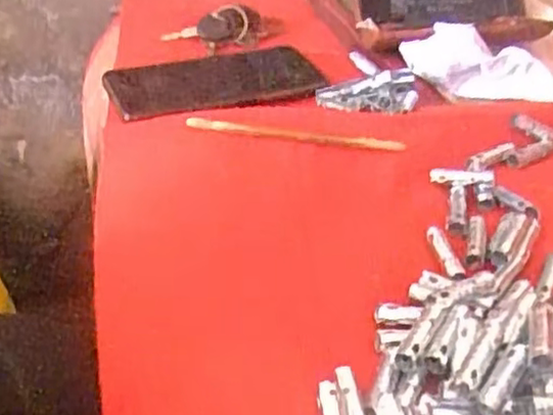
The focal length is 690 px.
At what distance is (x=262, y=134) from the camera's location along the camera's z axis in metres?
0.46

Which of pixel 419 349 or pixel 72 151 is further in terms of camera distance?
pixel 72 151

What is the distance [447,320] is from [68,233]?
24.83 inches

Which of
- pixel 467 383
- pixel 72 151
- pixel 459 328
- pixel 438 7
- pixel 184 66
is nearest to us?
pixel 467 383

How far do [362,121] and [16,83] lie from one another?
459 mm

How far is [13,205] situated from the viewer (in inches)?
33.12

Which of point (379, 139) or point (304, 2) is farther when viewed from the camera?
point (304, 2)

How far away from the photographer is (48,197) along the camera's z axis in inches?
33.21

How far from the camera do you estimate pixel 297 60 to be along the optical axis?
0.57 meters

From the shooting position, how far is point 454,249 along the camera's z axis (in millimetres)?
407

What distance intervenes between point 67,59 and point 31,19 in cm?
5.7

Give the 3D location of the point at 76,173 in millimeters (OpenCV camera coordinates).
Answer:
(-246, -42, 835)

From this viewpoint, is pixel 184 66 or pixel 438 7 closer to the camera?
pixel 184 66

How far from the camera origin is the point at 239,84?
57.6cm

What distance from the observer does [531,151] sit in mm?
498

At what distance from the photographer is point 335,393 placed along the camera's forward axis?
1.009 feet

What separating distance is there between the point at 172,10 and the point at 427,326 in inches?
19.66

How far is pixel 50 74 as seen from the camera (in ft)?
2.47

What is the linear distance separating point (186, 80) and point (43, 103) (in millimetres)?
272

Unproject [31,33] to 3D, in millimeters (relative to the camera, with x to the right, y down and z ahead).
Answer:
(-266, -189, 725)

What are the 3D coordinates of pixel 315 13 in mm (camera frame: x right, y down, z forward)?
(40, -200, 702)

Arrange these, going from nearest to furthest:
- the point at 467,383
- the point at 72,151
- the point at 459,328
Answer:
the point at 467,383 < the point at 459,328 < the point at 72,151
